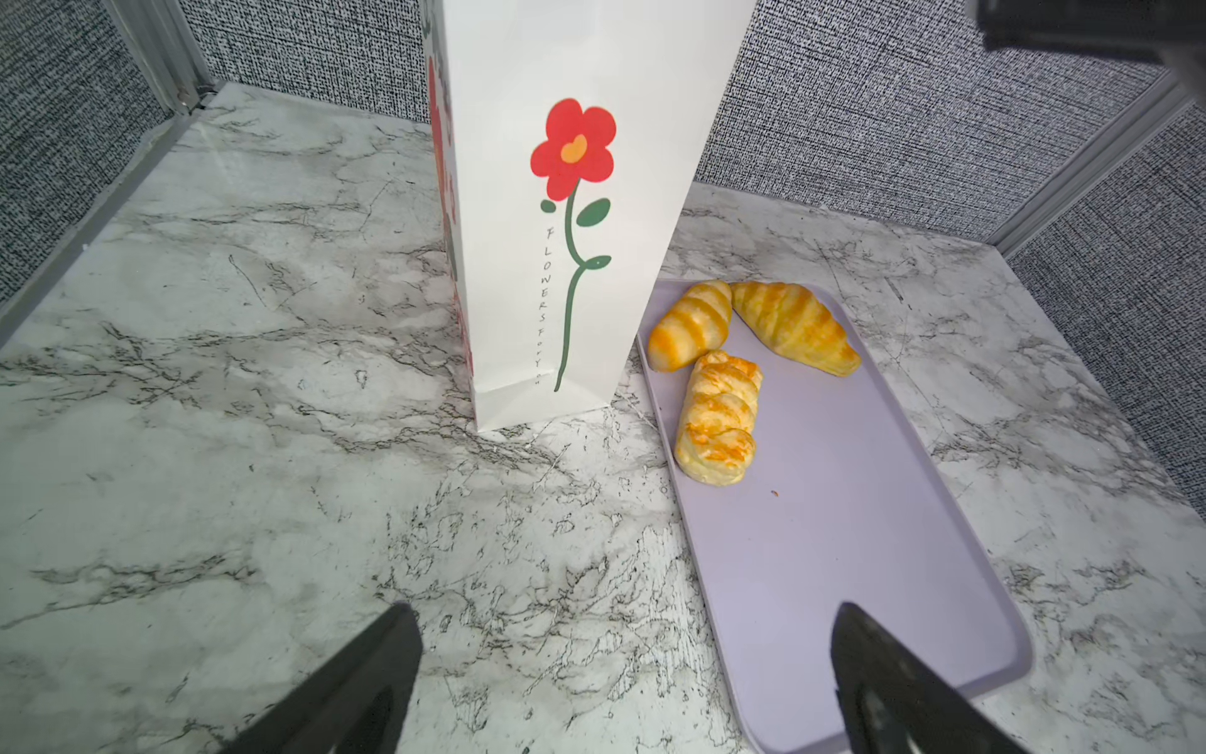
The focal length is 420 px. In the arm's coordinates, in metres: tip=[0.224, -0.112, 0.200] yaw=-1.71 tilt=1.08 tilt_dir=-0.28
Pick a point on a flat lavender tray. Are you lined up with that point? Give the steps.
Flat lavender tray: pixel (848, 555)
Spot straight below the gripper: (533, 670)
Error right in the image ≈ 0.245 m
Error up in the image ≈ 0.074 m
Image right, in the arm's axes = (cos(yaw), sin(yaw)) = (cos(-1.71), sin(-1.71)) = (-0.139, -0.990)
Image up, in the arm's axes = (-sin(yaw), cos(yaw)) = (0.990, -0.139)
Move = error right × image right + error up × image up = 0.245 × (-0.139, -0.990) + 0.074 × (0.990, -0.139) = (0.039, -0.253) m
Goal = tip + move = (0.224, -0.112) + (0.039, -0.253) = (0.263, -0.365) m
Length of the move = √(0.039² + (-0.253)²) = 0.256 m
Lined up (within 0.02 m)? 0.256 ≥ 0.02, so no
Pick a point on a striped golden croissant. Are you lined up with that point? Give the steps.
Striped golden croissant: pixel (793, 327)
Spot straight below the gripper: (533, 670)
Error right in the image ≈ 0.222 m
Error up in the image ≈ 0.265 m
Image right, in the arm's axes = (cos(yaw), sin(yaw)) = (cos(-1.71), sin(-1.71)) = (-0.139, -0.990)
Image up, in the arm's axes = (-sin(yaw), cos(yaw)) = (0.990, -0.139)
Move = error right × image right + error up × image up = 0.222 × (-0.139, -0.990) + 0.265 × (0.990, -0.139) = (0.231, -0.257) m
Goal = tip + move = (0.224, -0.112) + (0.231, -0.257) = (0.455, -0.369) m
Length of the move = √(0.231² + (-0.257)²) = 0.346 m
Lined up (within 0.02 m)? 0.346 ≥ 0.02, so no
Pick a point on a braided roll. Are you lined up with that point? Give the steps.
Braided roll: pixel (718, 418)
Spot straight below the gripper: (533, 670)
Error right in the image ≈ 0.122 m
Error up in the image ≈ 0.152 m
Image right, in the arm's axes = (cos(yaw), sin(yaw)) = (cos(-1.71), sin(-1.71)) = (-0.139, -0.990)
Image up, in the arm's axes = (-sin(yaw), cos(yaw)) = (0.990, -0.139)
Move = error right × image right + error up × image up = 0.122 × (-0.139, -0.990) + 0.152 × (0.990, -0.139) = (0.134, -0.142) m
Goal = tip + move = (0.224, -0.112) + (0.134, -0.142) = (0.358, -0.254) m
Length of the move = √(0.134² + (-0.142)²) = 0.195 m
Lined up (within 0.02 m)? 0.195 ≥ 0.02, so no
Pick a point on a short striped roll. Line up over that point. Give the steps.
Short striped roll: pixel (695, 322)
Spot straight below the gripper: (533, 670)
Error right in the image ≈ 0.119 m
Error up in the image ≈ 0.254 m
Image right, in the arm's axes = (cos(yaw), sin(yaw)) = (cos(-1.71), sin(-1.71)) = (-0.139, -0.990)
Image up, in the arm's axes = (-sin(yaw), cos(yaw)) = (0.990, -0.139)
Move = error right × image right + error up × image up = 0.119 × (-0.139, -0.990) + 0.254 × (0.990, -0.139) = (0.235, -0.153) m
Goal = tip + move = (0.224, -0.112) + (0.235, -0.153) = (0.459, -0.265) m
Length of the move = √(0.235² + (-0.153)²) = 0.280 m
Lined up before moving (within 0.02 m)? 0.280 ≥ 0.02, so no
